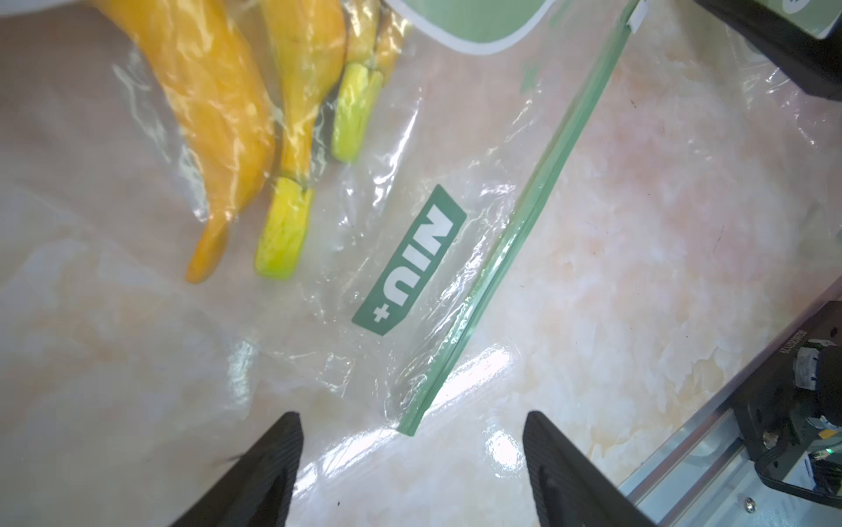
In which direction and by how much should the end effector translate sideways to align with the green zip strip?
Right 2.8 cm
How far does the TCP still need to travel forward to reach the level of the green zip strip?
7.2 cm
